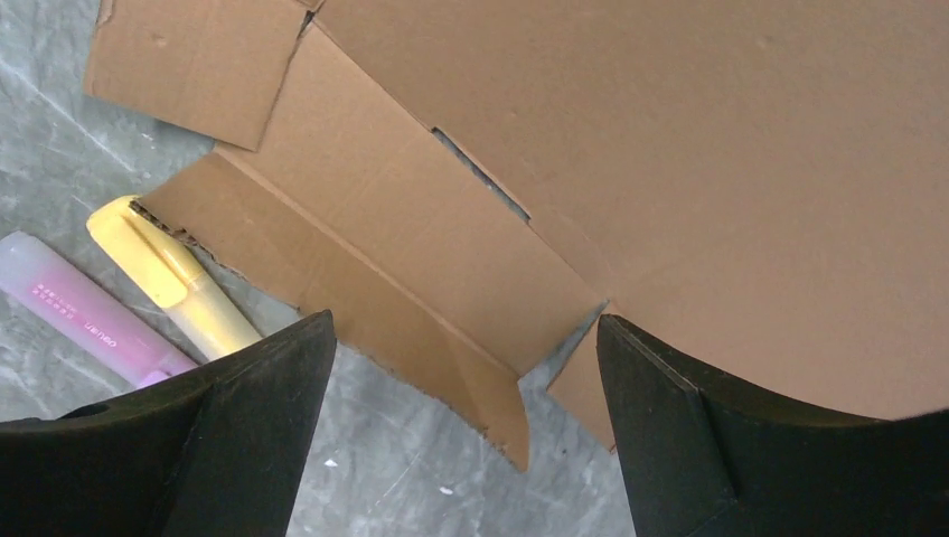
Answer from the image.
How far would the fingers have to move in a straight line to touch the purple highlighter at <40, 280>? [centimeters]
17.6cm.
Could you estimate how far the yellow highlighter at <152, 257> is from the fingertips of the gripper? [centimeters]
13.5cm.
